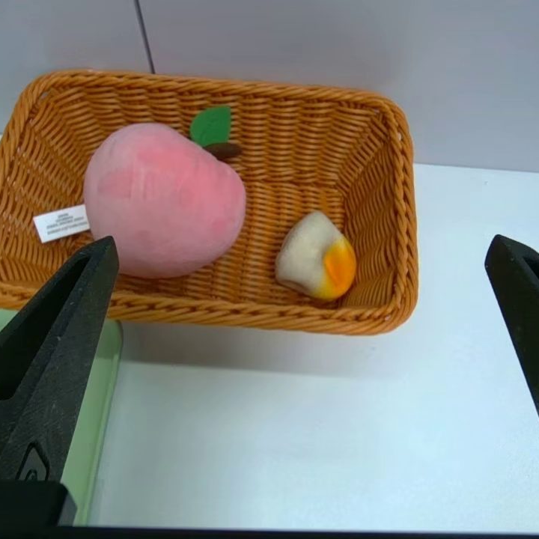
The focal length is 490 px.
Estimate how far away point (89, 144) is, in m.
0.42
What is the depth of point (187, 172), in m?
0.33
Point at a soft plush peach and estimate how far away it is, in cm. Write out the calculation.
Position in the image: (162, 192)
Edges: (90, 162), (225, 252)
Size in pixels = √((225 - 90)² + (252 - 162)²) = 162 px
Real size ≈ 11.7 cm
Distance = focal length · real size / size in pixels = 490 · 11.7 / 162 = 35.4 cm
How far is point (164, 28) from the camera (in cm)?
34.4
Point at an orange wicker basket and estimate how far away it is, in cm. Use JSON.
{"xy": [323, 137], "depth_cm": 40.0}
